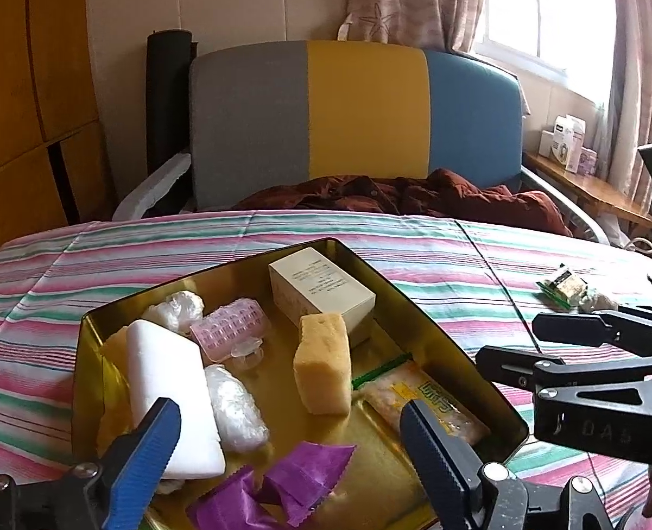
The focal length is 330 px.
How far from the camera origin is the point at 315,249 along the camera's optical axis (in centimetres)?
33.6

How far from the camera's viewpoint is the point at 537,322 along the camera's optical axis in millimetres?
187

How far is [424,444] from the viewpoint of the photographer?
0.09 metres

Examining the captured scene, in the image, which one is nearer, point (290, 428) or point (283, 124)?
point (290, 428)

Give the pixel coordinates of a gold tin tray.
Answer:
[449,349]

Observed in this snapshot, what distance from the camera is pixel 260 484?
7.28 inches

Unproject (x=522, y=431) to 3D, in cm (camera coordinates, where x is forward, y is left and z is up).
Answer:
(17.3, -13.5, -10.3)

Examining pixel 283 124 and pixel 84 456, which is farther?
pixel 283 124

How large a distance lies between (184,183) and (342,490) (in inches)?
41.35

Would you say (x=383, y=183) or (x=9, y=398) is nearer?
(x=9, y=398)

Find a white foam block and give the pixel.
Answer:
(172,392)

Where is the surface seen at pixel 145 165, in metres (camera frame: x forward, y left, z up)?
(1.243, 0.758, 0.454)

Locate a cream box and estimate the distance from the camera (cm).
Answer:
(318, 295), 27.8 cm

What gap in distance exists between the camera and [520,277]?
1.389 ft

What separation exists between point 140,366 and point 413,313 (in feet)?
0.69

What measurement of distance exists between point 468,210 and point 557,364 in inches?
27.70

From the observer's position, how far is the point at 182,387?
0.571 ft

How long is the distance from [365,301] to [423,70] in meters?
0.97

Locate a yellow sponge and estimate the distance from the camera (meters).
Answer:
(324, 365), 0.202 meters

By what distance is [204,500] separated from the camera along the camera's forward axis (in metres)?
0.15

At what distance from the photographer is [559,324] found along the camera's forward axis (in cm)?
17.3
